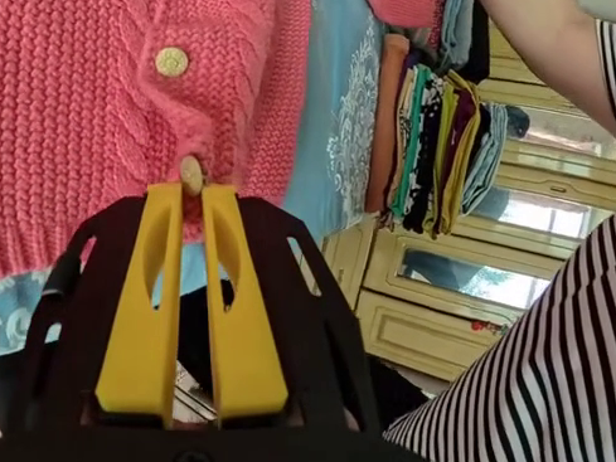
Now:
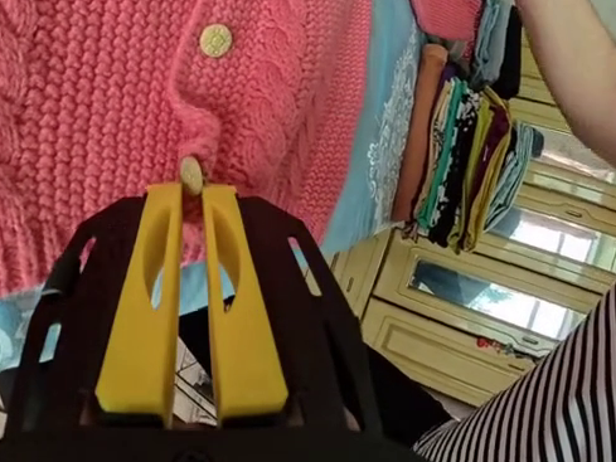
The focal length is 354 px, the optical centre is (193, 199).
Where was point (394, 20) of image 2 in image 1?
[346, 15]
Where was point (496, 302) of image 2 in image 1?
[496, 285]
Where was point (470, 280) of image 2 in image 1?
[462, 264]
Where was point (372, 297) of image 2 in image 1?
[362, 289]
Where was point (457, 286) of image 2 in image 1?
[450, 272]
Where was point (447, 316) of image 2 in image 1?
[444, 303]
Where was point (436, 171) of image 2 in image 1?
[406, 159]
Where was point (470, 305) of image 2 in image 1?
[466, 290]
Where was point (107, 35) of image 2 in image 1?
[25, 69]
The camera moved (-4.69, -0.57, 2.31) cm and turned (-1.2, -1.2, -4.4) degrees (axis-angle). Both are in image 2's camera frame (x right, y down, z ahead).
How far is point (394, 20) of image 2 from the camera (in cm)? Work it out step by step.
Same point in image 1: (346, 15)
Lens distortion: too large to triangulate
Depth by eye ≈ 56.3 cm
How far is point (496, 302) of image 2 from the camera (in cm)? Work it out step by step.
Same point in image 1: (496, 285)
Lens distortion: too large to triangulate
Depth by eye ≈ 146.9 cm
